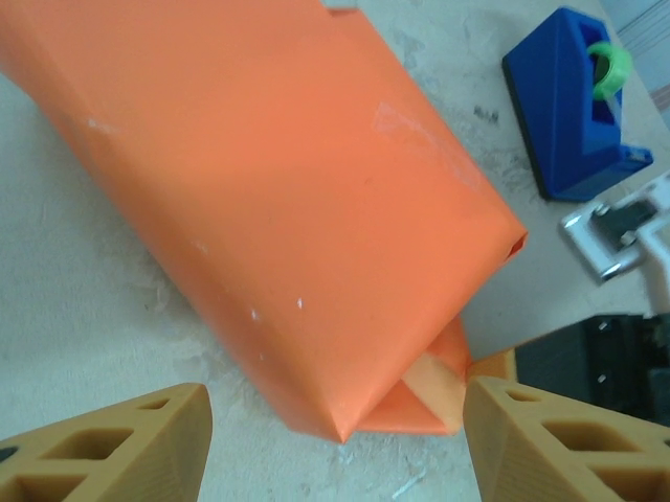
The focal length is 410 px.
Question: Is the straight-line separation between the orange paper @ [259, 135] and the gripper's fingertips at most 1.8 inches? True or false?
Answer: false

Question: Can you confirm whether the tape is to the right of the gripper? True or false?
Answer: true

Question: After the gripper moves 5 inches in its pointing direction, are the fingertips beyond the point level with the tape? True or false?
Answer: false

